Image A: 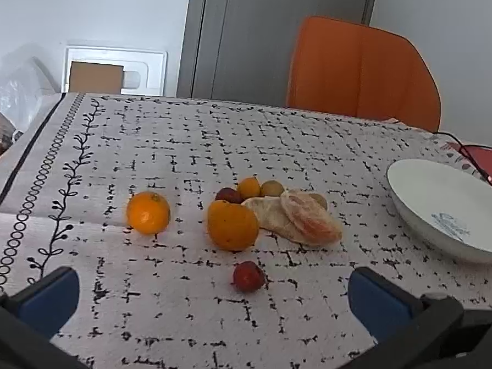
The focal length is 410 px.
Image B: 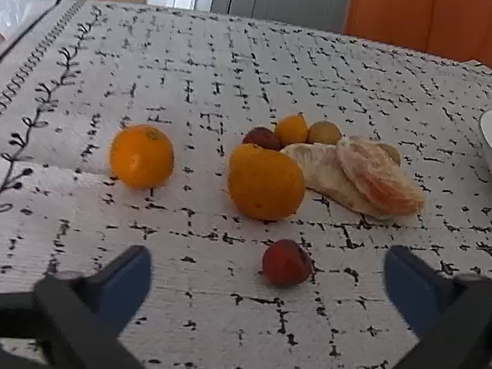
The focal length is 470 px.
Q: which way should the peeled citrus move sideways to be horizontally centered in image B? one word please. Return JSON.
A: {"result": "left"}
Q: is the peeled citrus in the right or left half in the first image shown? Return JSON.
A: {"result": "left"}
